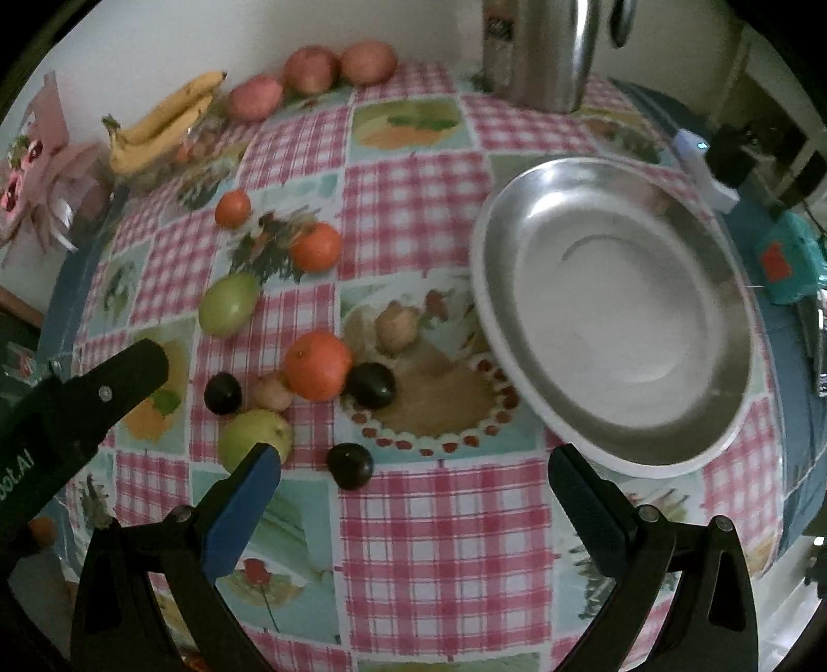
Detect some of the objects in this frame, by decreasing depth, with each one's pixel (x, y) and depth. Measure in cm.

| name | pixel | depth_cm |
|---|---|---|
| metal bowl | [622, 319] | 18.0 |
| black plum | [223, 393] | 17.6 |
| black plum | [372, 385] | 16.8 |
| black plum | [350, 466] | 15.7 |
| green apple | [239, 437] | 15.3 |

